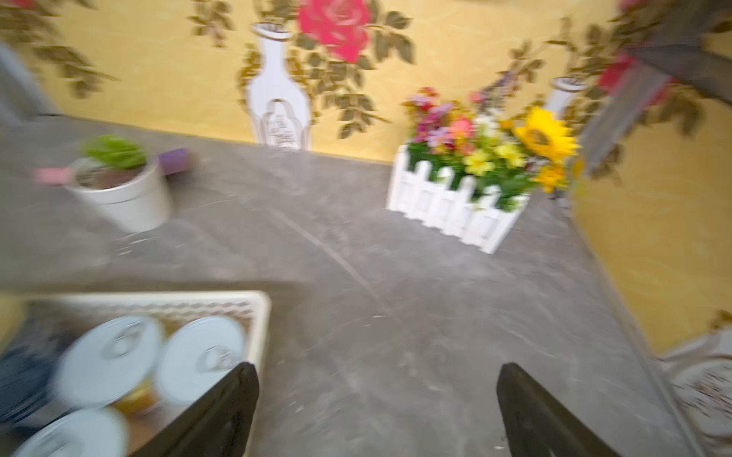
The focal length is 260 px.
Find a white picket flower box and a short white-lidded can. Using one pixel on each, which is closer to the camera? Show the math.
White picket flower box: at (443, 208), depth ≈ 44.3 cm
Short white-lidded can: at (204, 349), depth ≈ 24.6 cm
Depths: 24.6 < 44.3
Closer to the camera: short white-lidded can
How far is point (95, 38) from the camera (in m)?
0.470
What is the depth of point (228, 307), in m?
0.273
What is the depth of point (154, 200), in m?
0.377
